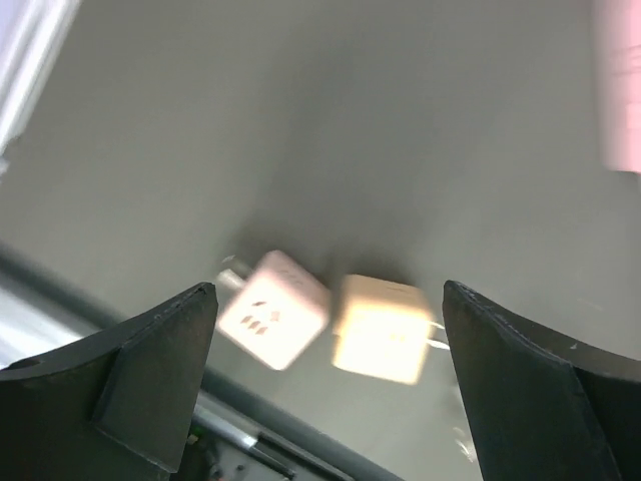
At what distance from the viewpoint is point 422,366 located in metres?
0.331

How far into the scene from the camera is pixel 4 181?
1.014ft

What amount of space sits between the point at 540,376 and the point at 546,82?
0.269 m

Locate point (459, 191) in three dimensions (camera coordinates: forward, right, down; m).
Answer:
(0.297, 0.102, -0.037)

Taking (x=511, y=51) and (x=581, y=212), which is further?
(x=581, y=212)

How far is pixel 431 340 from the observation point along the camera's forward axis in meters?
0.323

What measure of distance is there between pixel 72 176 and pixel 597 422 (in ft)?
1.161

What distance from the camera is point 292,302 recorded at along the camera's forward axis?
0.262m

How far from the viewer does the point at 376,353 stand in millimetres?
266

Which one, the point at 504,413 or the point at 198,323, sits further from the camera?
the point at 198,323

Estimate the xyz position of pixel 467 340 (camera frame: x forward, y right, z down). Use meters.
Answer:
(0.122, 0.044, 0.031)

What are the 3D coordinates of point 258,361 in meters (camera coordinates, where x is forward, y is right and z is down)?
(0.335, -0.057, 0.103)

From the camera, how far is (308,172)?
298 millimetres

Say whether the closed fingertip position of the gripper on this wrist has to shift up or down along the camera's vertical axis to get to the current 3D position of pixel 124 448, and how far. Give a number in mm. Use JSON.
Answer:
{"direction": "down", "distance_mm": 26}

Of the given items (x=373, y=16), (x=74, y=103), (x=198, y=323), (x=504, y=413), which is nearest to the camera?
(x=504, y=413)

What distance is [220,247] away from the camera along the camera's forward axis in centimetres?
31.3

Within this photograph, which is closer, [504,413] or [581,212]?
[504,413]

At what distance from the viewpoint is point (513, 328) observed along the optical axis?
0.096m

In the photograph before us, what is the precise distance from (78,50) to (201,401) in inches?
11.67

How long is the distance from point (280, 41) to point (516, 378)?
10.58 inches

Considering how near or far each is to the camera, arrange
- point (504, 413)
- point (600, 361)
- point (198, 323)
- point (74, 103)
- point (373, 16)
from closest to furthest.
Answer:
point (600, 361) → point (504, 413) → point (198, 323) → point (373, 16) → point (74, 103)

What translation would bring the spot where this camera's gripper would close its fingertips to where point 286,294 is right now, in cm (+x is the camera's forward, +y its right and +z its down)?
(11.2, -2.7, 1.6)

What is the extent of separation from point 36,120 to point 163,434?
0.988 ft

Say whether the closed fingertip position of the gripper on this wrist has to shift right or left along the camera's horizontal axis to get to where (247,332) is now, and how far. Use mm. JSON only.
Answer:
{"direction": "left", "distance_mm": 54}

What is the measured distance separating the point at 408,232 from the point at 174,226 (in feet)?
0.606

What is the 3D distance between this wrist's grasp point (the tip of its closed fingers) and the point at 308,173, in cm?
16.5

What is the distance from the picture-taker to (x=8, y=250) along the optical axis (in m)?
0.322
